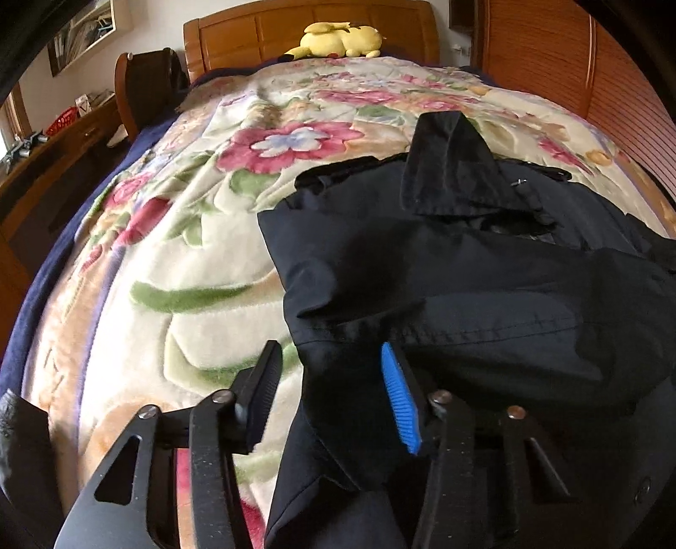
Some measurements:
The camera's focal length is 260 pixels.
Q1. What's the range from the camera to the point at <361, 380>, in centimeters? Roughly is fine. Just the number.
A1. 11

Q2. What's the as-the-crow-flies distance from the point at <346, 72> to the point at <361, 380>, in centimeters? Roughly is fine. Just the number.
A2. 105

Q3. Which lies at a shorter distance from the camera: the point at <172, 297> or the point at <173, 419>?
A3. point at <173, 419>

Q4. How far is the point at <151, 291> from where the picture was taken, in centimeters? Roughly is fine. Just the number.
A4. 18

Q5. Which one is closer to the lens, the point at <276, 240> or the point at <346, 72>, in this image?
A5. point at <276, 240>

